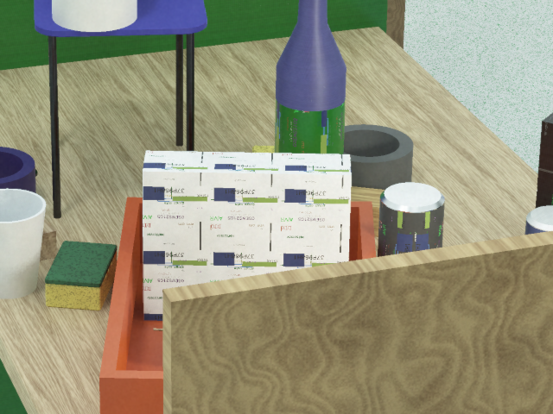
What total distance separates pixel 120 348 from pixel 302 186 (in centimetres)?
25.6

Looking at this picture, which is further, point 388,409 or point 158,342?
point 158,342

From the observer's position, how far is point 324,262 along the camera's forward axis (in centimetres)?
224.6

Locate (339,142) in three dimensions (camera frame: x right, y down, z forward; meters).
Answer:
(0.068, -0.070, 2.433)

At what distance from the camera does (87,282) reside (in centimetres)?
228.6

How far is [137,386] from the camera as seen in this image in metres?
2.03

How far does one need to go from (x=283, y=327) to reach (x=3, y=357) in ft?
2.28

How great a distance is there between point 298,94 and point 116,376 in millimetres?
483

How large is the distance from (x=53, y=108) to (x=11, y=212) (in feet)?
0.48

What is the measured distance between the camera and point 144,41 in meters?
2.93

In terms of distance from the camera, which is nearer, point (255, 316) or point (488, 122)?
point (255, 316)

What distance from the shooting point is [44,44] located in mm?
2884

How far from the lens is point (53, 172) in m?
2.47

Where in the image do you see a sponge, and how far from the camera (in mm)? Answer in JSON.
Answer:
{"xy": [81, 275], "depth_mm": 2298}

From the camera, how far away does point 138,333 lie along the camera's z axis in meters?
2.25

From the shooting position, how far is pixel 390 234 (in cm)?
227.4

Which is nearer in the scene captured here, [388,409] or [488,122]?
[388,409]

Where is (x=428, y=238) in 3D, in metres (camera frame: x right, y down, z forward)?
(0.154, 0.032, 2.270)
